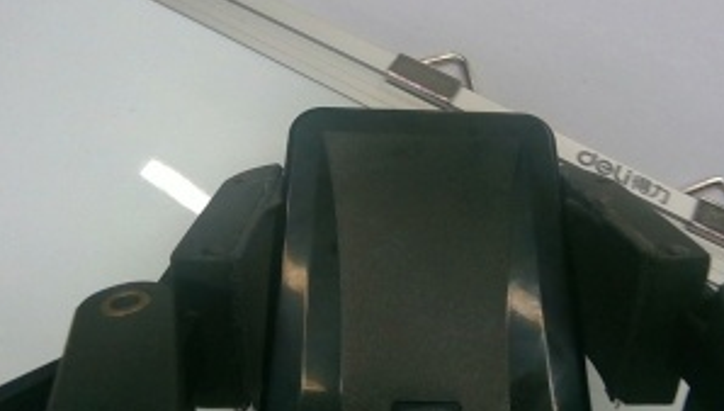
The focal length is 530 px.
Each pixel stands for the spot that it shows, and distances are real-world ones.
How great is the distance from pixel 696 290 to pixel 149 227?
0.107 metres

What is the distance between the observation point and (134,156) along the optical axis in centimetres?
13.0

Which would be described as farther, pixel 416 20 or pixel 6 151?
pixel 416 20

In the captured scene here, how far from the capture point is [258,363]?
7.7cm

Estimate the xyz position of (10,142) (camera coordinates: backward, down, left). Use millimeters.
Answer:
(-132, -16, 87)

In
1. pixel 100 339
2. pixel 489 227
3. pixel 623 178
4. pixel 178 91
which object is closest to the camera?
pixel 100 339

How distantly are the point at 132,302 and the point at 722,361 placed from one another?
73 mm

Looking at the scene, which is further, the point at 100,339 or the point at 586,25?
the point at 586,25

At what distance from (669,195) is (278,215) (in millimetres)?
88

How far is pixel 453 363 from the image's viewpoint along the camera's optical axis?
72 millimetres

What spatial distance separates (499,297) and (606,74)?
0.101 meters

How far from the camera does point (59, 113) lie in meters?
0.136

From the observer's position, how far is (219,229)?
0.076 meters

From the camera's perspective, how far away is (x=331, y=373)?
0.072 meters

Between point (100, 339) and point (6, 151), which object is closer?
point (100, 339)

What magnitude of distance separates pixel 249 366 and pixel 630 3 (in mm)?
156

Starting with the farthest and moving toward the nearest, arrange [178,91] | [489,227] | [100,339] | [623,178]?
[178,91] > [623,178] > [489,227] > [100,339]

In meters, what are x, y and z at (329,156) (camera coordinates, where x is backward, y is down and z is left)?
(-0.089, -0.008, 0.005)

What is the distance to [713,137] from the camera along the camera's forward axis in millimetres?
139

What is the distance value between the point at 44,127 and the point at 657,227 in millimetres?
137

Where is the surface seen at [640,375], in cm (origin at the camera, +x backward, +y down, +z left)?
(-7.2, 2.4, -3.9)

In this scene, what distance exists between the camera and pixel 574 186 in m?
0.089

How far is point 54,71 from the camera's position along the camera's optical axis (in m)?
0.142
